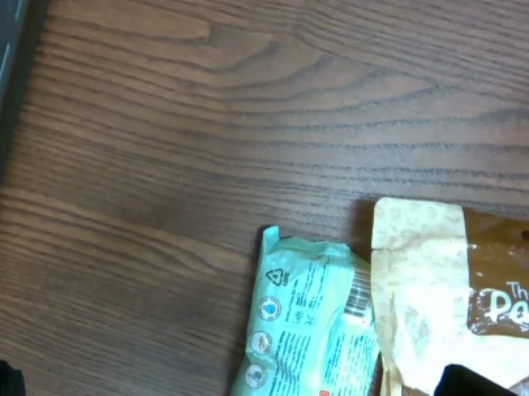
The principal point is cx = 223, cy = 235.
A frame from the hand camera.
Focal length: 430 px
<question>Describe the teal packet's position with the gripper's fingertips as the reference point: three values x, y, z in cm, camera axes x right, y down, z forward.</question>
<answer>(4.4, 4.5, 13.1)</answer>
